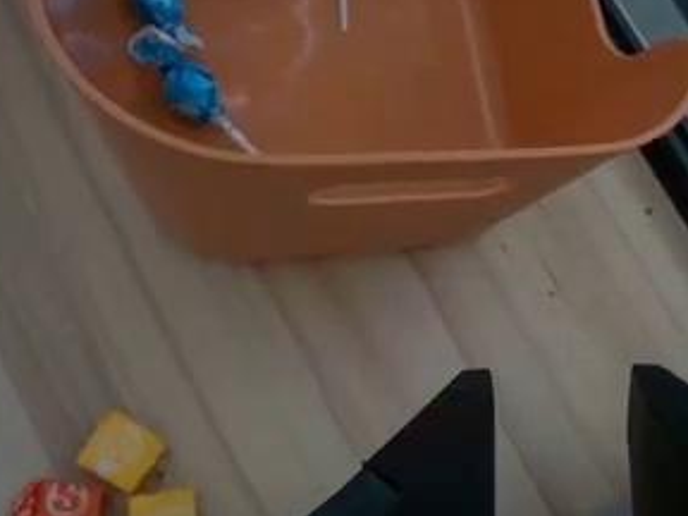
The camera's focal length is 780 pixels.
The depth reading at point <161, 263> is 0.294 meters.
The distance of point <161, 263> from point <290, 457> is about 0.084 meters.
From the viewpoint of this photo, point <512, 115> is 0.332 meters away.
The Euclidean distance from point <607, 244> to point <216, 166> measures 0.207 meters.
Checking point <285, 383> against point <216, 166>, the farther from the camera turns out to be point <285, 383>.
